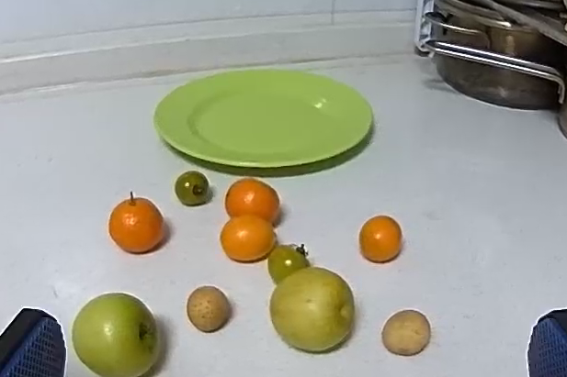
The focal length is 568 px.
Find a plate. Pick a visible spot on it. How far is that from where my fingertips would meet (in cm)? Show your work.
Where the fingertips would meet: at (303, 298), depth ~ 12.9 cm
Plate: at (262, 120), depth ~ 59.9 cm
Forward = object depth - fingertip depth = 59.9 - 12.9 = 47.0 cm
Right of the fingertips ~ -3.8 cm
Down from the fingertips ~ -6.0 cm
Distance = sqrt(forward**2 + right**2 + down**2) = sqrt(47.0**2 + (-3.8)**2 + (-6.0)**2) = 47.5 cm
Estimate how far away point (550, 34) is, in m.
0.530
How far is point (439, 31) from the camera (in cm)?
69.9
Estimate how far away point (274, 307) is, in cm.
32.6
